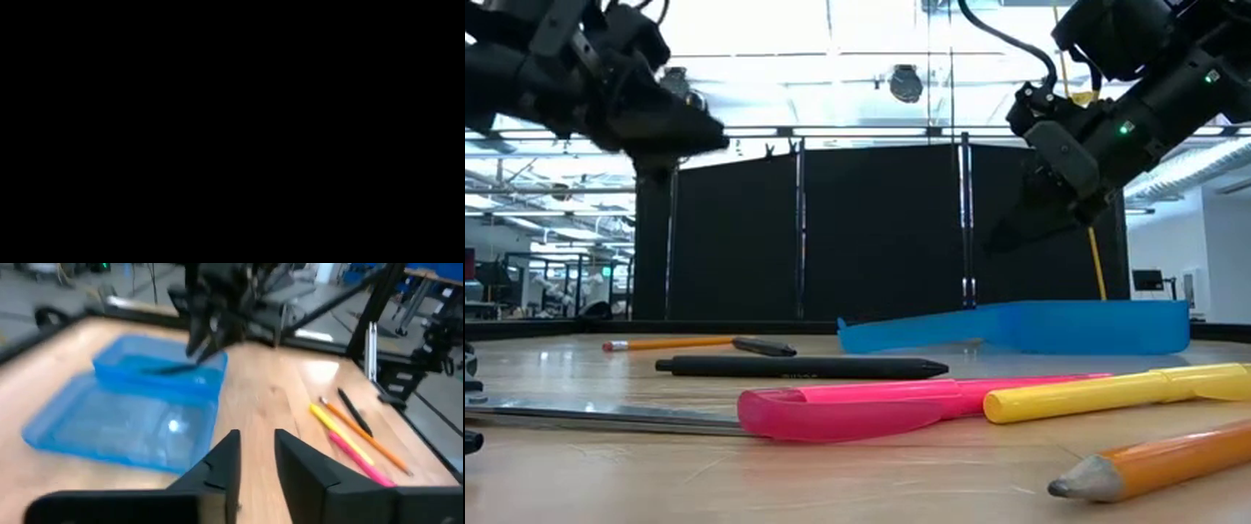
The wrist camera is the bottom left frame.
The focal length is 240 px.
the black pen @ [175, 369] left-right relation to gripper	left
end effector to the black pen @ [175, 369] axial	34.3 cm
